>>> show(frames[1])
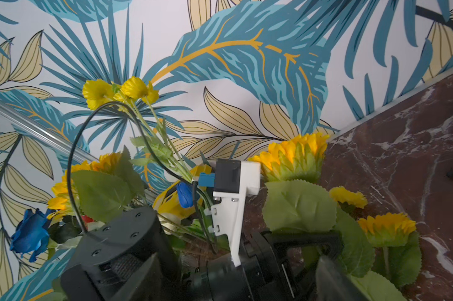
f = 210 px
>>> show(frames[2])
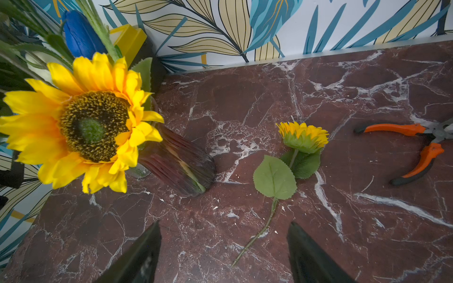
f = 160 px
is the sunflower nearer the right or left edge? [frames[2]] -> left
